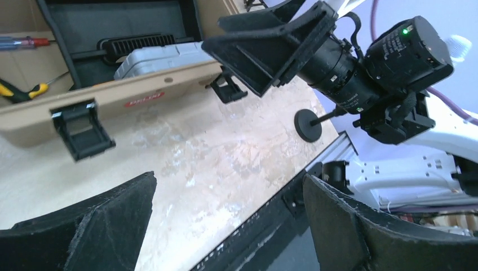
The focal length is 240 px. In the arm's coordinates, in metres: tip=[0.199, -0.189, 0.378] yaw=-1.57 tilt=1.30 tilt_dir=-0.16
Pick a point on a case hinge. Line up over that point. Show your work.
Case hinge: at (78, 127)
Where the gripper would land: (134, 221)
Offset right in the picture: about -0.108 m
Offset up in the picture: about 0.104 m
Picture right, in the arm's axes = (cos(yaw), sin(yaw)) = (cos(-1.57), sin(-1.57)) = (0.001, -1.000)
Picture up, in the arm's axes = (-sin(yaw), cos(yaw)) = (1.000, 0.001)
Move = offset right * picture right + offset up * picture up = -0.108 * (0.001, -1.000) + 0.104 * (1.000, 0.001) = (0.104, 0.108) m
New position = tip + move = (0.199, -0.189) + (0.104, 0.108) = (0.303, -0.081) m
Length of the move = sqrt(0.104^2 + 0.108^2) = 0.150 m
Lined up before moving (within 0.02 m)? 0.150 >= 0.02, so no
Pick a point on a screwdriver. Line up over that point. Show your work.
Screwdriver: at (17, 96)
Where the gripper would land: (134, 221)
Offset right in the picture: about -0.213 m
Offset up in the picture: about 0.180 m
Picture right, in the arm's axes = (cos(yaw), sin(yaw)) = (cos(-1.57), sin(-1.57)) = (0.001, -1.000)
Picture up, in the arm's axes = (-sin(yaw), cos(yaw)) = (1.000, 0.001)
Move = offset right * picture right + offset up * picture up = -0.213 * (0.001, -1.000) + 0.180 * (1.000, 0.001) = (0.180, 0.213) m
New position = tip + move = (0.199, -0.189) + (0.180, 0.213) = (0.379, 0.024) m
Length of the move = sqrt(0.180^2 + 0.213^2) = 0.279 m
Lined up before moving (within 0.02 m)? 0.279 >= 0.02, so no
